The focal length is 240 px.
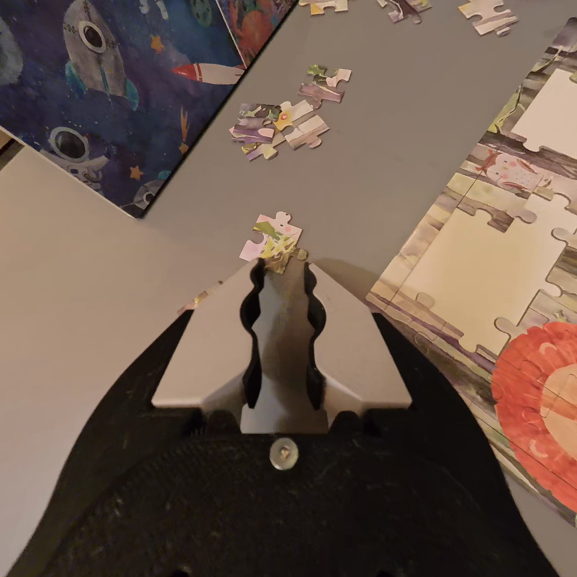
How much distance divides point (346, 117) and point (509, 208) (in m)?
0.126

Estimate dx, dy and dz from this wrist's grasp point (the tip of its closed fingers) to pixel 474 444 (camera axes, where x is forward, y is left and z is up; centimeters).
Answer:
(-9.7, -4.3, -5.0)

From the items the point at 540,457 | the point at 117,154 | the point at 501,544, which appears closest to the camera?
the point at 501,544

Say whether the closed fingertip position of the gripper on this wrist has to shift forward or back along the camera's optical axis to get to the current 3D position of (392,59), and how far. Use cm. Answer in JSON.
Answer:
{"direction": "forward", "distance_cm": 3.6}

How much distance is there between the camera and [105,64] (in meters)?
0.130

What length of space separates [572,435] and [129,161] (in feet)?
0.955

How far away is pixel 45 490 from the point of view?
138mm

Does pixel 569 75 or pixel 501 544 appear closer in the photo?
pixel 501 544

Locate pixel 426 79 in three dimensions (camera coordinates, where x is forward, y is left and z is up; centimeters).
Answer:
(18.1, -10.3, 15.6)

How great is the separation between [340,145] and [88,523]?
209mm

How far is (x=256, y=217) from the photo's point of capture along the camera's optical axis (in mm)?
168

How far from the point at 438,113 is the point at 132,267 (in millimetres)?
242

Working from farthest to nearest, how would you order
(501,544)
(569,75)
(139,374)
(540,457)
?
(569,75), (540,457), (139,374), (501,544)

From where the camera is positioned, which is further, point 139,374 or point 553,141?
point 553,141

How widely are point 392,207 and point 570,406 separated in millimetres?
142

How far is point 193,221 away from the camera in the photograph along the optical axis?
171mm

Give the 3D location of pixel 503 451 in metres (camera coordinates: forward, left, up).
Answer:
(0.123, -0.109, -0.083)

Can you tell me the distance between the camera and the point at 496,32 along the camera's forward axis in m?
0.185

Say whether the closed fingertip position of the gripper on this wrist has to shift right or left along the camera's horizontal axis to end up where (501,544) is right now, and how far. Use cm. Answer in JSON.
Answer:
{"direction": "right", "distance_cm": 3.5}

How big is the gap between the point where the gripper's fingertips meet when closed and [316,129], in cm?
10.9

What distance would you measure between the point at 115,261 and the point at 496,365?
0.805 feet

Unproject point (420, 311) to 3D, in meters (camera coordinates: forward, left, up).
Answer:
(0.143, -0.078, -0.014)

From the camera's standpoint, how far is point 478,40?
0.606 feet

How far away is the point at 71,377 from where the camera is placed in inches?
6.00

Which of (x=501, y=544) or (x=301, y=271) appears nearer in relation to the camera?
(x=501, y=544)

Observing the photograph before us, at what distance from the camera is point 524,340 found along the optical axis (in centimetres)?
13.3

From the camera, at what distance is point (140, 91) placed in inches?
5.77
